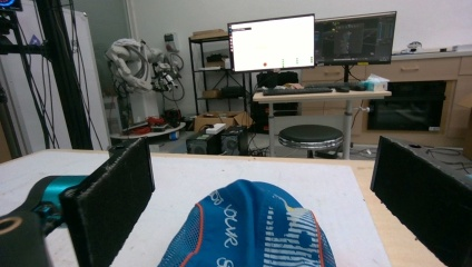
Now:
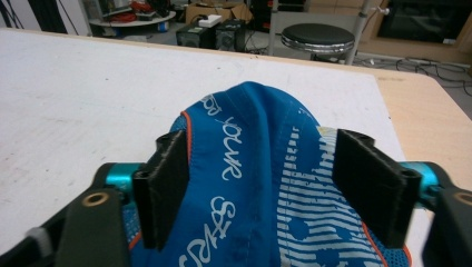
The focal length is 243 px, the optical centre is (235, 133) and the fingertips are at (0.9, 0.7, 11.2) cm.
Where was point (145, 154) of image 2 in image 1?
[165, 242]
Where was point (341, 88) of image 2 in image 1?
[323, 179]
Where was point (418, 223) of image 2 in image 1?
out of view
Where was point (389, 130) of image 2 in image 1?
[363, 210]
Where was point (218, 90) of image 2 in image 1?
[221, 187]
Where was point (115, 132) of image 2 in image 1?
[141, 227]
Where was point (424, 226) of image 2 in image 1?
out of view
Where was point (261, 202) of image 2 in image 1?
[247, 258]
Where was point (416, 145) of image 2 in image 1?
[387, 221]
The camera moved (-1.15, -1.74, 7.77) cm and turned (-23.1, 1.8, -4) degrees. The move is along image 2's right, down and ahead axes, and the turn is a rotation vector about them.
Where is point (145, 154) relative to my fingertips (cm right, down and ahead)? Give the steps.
Match in image 1: (165, 242)
Lens distortion: small, but the shift is too small to rely on once the turn is undone
Depth by eye ≈ 22.6 cm
Right of the camera = (x - centre x) * depth / focal length = (145 - 235) * 22.6 / 243 = -8.4 cm
Down from the camera = (y - centre y) * depth / focal length = (154 - 133) * 22.6 / 243 = 2.0 cm
Offset = (right, down, depth) - fingertips = (-8.4, 2.0, 22.6) - (0.9, 0.7, 11.2) = (-9.3, 1.3, 11.4) cm
Between the fingers? no
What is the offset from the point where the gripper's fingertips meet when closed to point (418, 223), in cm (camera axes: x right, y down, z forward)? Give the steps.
Match in image 1: out of view, so can't triangulate
Depth by eye ≈ 17.3 cm
Right of the camera = (x - centre x) * depth / focal length = (418 - 235) * 17.3 / 243 = 13.0 cm
Down from the camera = (y - centre y) * depth / focal length = (223 - 133) * 17.3 / 243 = 6.4 cm
Offset = (right, down, depth) - fingertips = (13.0, 6.4, 17.3) - (0.9, 0.7, 11.2) = (12.1, 5.7, 6.1) cm
Between the fingers? no
